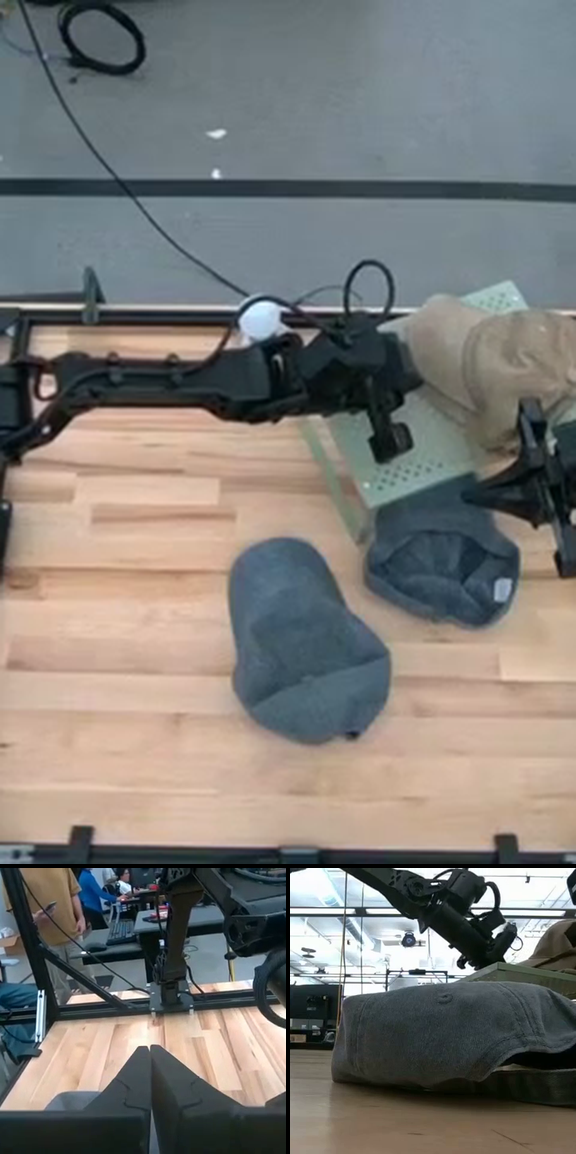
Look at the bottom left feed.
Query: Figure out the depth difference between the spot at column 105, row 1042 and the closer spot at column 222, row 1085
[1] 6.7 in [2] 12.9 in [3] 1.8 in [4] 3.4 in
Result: 1
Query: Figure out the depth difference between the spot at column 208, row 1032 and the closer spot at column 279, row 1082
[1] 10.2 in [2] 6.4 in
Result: 2
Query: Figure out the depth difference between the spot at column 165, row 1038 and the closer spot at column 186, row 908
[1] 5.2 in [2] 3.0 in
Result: 1
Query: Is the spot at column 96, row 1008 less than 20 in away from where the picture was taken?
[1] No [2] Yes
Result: 1
